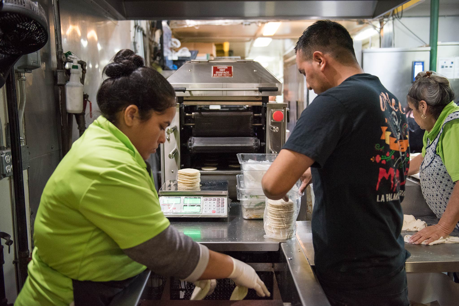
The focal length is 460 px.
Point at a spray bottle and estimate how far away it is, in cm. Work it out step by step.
Position in the image: (74, 91)
Edge pixels: (74, 58), (74, 113)
Size in pixels = 113 - 58 = 55 px
Real size ≈ 28.4 cm
Distance from the camera = focal length · real size / size in pixels = 460 · 28.4 / 55 = 237.5 cm
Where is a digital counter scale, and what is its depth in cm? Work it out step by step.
Position in the image: (195, 199)
Edge pixels: (159, 200), (227, 199)
Size in pixels = √((227 - 159)² + (200 - 199)²) = 68 px
Real size ≈ 32.0 cm
Distance from the camera = focal length · real size / size in pixels = 460 · 32.0 / 68 = 216.5 cm
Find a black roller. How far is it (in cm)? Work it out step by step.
Position in the image: (223, 144)
Edge pixels: (188, 144), (259, 144)
Size in pixels = 259 - 188 = 71 px
Real size ≈ 38.4 cm
Distance from the camera = focal length · real size / size in pixels = 460 · 38.4 / 71 = 248.8 cm
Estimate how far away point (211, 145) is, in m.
2.49
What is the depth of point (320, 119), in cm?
144.5
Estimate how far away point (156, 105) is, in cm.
145.8
